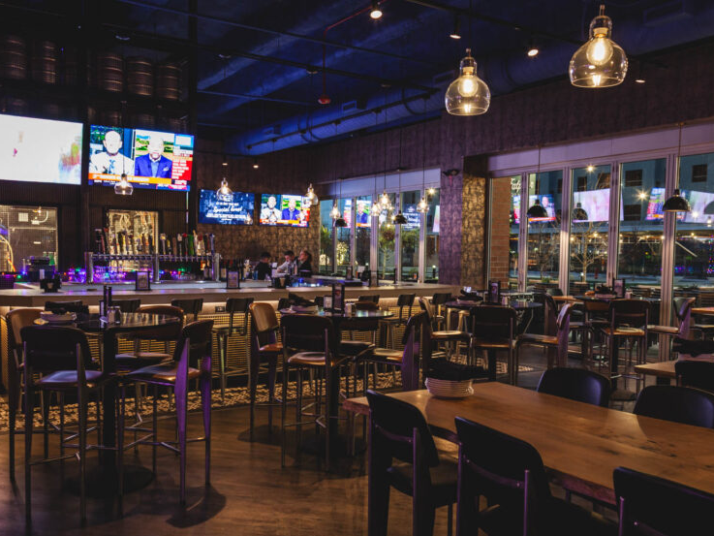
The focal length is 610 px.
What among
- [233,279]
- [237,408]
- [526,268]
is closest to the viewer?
[237,408]

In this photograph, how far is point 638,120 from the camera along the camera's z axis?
888cm

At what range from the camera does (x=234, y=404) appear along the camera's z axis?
20.2ft

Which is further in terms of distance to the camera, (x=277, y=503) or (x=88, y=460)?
(x=88, y=460)

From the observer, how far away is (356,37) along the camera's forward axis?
934 centimetres

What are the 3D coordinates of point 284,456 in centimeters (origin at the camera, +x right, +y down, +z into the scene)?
(-55, 142, 454)

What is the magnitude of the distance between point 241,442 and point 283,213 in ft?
35.2

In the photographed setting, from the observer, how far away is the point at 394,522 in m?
3.54

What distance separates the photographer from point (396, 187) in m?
14.0

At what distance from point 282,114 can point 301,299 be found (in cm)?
951

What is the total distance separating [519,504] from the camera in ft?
6.61

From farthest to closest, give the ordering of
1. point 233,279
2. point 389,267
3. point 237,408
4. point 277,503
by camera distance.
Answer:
point 389,267 → point 233,279 → point 237,408 → point 277,503

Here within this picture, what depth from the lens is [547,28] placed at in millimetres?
8985

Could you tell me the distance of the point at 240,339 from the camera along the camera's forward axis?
7.13 m

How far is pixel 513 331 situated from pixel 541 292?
15.1 ft

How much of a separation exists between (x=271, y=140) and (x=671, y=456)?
11.7 m

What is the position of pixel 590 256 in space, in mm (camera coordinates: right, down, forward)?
(3887, -186, 10261)

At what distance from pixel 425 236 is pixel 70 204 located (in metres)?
7.49

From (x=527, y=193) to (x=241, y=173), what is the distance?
288 inches

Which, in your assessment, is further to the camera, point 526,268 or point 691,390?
point 526,268

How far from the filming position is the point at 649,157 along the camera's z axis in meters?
9.35

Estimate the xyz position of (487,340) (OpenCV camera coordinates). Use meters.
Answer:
(1.39, 0.78, 6.48)

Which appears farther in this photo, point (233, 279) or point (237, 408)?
point (233, 279)
